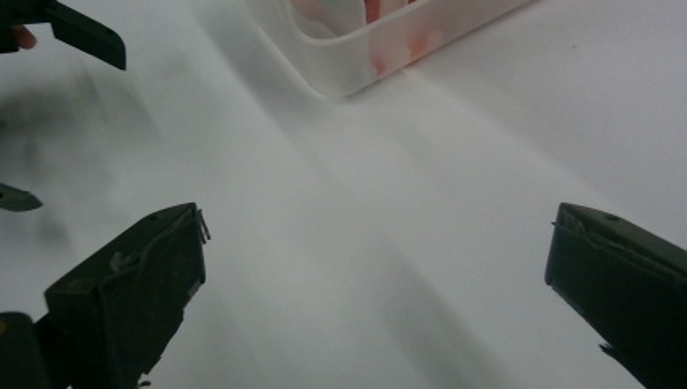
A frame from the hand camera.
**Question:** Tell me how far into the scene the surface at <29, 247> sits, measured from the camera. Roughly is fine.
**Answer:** around 0.20 m

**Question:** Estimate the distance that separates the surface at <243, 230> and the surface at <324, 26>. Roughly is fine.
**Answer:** around 0.16 m

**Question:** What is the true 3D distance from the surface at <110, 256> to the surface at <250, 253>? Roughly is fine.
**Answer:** around 0.12 m

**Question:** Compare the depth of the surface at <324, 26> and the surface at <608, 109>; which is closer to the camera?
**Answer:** the surface at <608, 109>

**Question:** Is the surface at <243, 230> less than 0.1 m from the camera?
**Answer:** no

